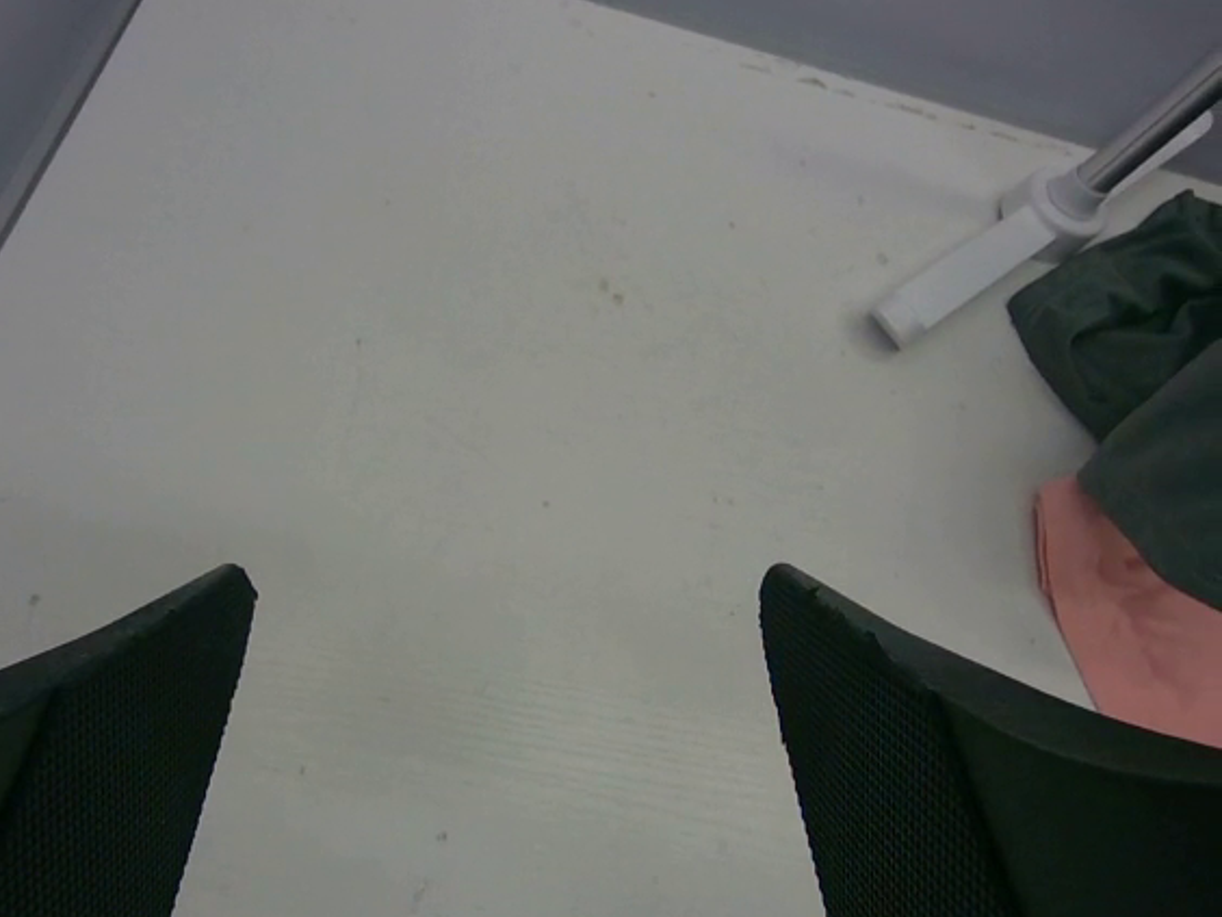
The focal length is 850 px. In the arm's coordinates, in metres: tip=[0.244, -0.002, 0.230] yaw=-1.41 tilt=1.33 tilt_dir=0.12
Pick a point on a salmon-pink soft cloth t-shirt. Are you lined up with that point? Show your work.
Salmon-pink soft cloth t-shirt: pixel (1142, 640)
Spot straight below the gripper: (418, 793)
Error right in the picture ≈ 0.361 m
Error up in the picture ≈ 0.079 m
Picture right, in the arm's axes = (cos(yaw), sin(yaw)) = (cos(-1.41), sin(-1.41)) = (0.160, -0.987)
Picture up, in the arm's axes = (-sin(yaw), cos(yaw)) = (0.987, 0.160)
Move = error right × picture right + error up × picture up = 0.361 × (0.160, -0.987) + 0.079 × (0.987, 0.160) = (0.136, -0.344) m
New position = tip + move = (0.244, -0.002) + (0.136, -0.344) = (0.380, -0.346) m
Length of the move = √(0.136² + (-0.344)²) = 0.370 m
Lined up (within 0.02 m)? 0.370 ≥ 0.02, so no
